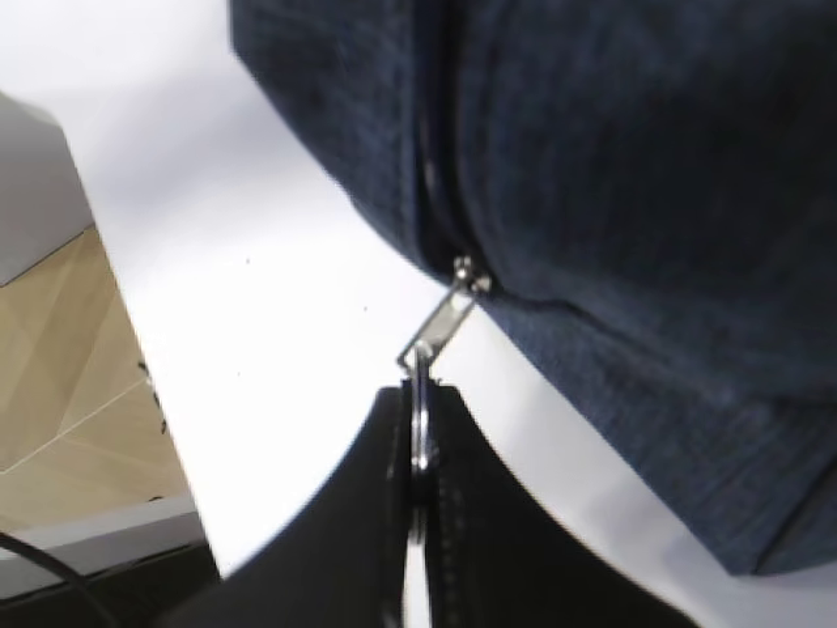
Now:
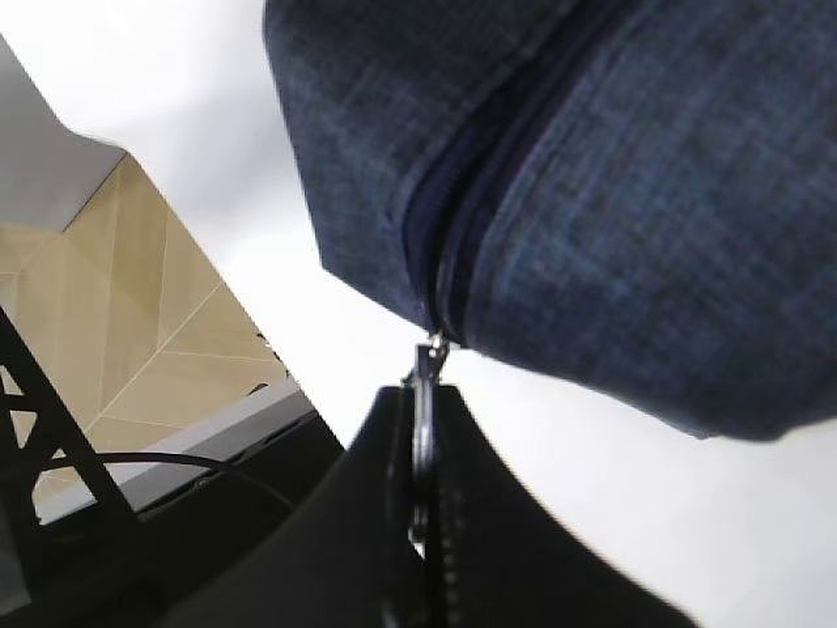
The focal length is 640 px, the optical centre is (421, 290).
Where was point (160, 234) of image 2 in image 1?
[102, 311]
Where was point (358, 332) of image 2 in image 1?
[268, 382]
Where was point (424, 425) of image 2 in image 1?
moved
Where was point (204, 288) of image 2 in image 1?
[130, 377]
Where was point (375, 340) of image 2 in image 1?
[288, 396]
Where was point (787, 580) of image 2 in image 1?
out of view
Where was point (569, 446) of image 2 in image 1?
hidden
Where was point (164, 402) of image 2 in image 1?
[42, 498]
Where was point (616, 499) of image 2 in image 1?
out of view
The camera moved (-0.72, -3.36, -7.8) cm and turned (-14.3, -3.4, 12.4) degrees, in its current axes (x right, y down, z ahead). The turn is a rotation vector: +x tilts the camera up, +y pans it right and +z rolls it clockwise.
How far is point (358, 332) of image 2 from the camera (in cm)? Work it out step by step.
In image 1: (268, 382)
Lens distortion: small
Without the rotation = (268, 382) rotated by (14.3, 3.4, -12.4) degrees = (315, 248)
Disparity in y = 248 - 332 = -84 px
Pixels from centre = 248 - 290 = -42 px
Depth = (focal length * move down - pixels from centre * move ahead) / disparity = (640 * (-3.36) - (-42) * (-7.8)) / (-84) = (-2150.4 - 327.6) / (-84) = -2478 / (-84) = 29.5 cm
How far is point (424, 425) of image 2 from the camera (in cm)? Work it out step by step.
In image 1: it moved, so can't triangulate
Depth by eye: about 10.2 cm
